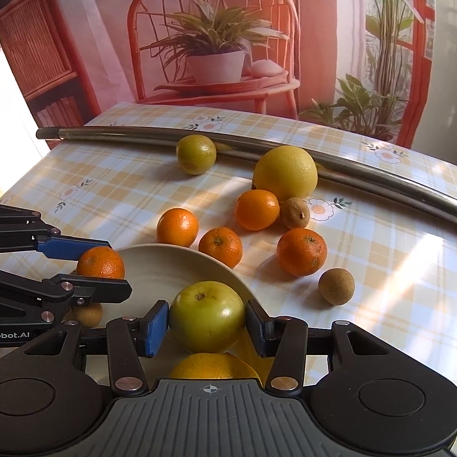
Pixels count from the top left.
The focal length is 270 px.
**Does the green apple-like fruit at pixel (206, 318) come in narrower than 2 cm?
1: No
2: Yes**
1

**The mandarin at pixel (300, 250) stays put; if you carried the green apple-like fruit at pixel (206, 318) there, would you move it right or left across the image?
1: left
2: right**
2

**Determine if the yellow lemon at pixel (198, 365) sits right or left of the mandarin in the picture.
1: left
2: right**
1

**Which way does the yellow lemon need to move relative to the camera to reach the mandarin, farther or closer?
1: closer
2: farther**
2

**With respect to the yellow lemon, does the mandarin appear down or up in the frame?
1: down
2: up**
2

